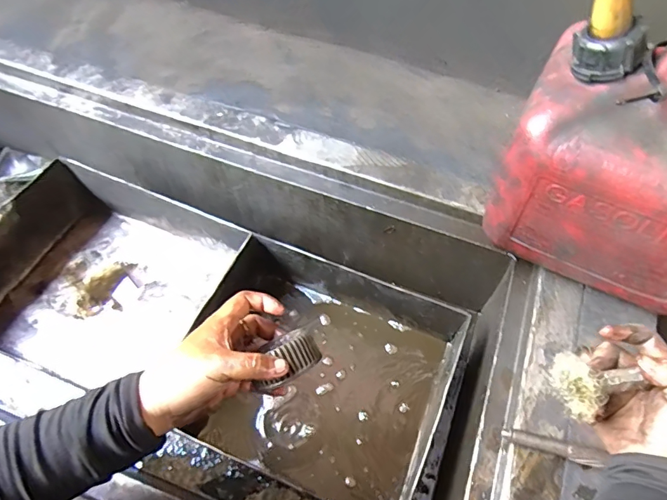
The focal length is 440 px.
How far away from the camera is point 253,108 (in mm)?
663

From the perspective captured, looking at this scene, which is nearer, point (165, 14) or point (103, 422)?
point (103, 422)

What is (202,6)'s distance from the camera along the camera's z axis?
0.773 metres

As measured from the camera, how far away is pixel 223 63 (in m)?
0.709

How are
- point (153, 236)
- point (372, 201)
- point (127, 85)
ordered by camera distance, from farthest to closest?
point (153, 236), point (127, 85), point (372, 201)

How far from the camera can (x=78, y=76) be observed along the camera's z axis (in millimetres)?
710

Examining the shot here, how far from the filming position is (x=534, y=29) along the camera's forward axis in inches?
23.08

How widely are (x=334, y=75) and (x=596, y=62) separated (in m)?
0.409

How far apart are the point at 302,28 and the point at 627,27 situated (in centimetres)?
52.9

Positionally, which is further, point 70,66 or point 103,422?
point 70,66

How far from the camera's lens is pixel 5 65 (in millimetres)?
747

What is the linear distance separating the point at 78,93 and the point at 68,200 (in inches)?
7.01

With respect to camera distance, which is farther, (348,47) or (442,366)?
(348,47)

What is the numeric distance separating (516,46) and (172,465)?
0.739 meters

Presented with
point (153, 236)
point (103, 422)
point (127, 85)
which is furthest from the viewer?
point (153, 236)

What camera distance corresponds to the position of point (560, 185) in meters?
0.385

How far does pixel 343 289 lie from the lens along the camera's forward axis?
2.295ft

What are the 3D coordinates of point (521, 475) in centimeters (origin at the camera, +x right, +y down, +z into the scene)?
(17.8, 21.2, 40.2)

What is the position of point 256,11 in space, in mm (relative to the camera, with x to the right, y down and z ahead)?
(-126, -397, 752)

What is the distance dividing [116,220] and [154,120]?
8.70 inches

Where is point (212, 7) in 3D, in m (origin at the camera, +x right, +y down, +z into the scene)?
(-0.201, -0.407, 0.767)

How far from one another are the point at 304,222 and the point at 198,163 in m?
0.178

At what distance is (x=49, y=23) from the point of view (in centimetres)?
79.8
